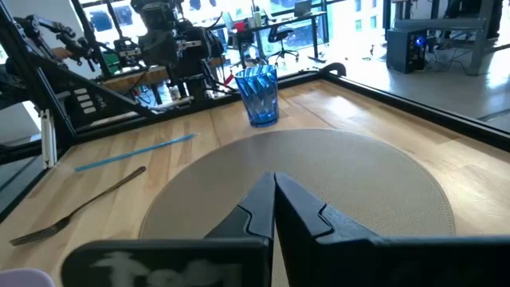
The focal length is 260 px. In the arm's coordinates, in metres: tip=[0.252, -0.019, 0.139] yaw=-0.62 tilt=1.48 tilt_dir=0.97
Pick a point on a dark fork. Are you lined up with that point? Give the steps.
Dark fork: at (41, 234)
Where the gripper would land if it went straight down: below the image
Offset right in the image ≈ -0.352 m
Offset up in the image ≈ 0.176 m
Image right, in the arm's axes = (cos(yaw), sin(yaw)) = (cos(-0.62), sin(-0.62)) = (0.814, -0.581)
Image up, in the arm's axes = (-sin(yaw), cos(yaw)) = (0.581, 0.814)
Move = offset right × image right + offset up × image up = -0.352 × (0.814, -0.581) + 0.176 × (0.581, 0.814) = (-0.184, 0.348) m
Goal = tip + move = (0.252, -0.019) + (-0.184, 0.348) = (0.068, 0.329) m
Distance to move = √((-0.184)² + 0.348²) = 0.394 m
Lined up (within 0.02 m)? 0.394 ≥ 0.02, so no
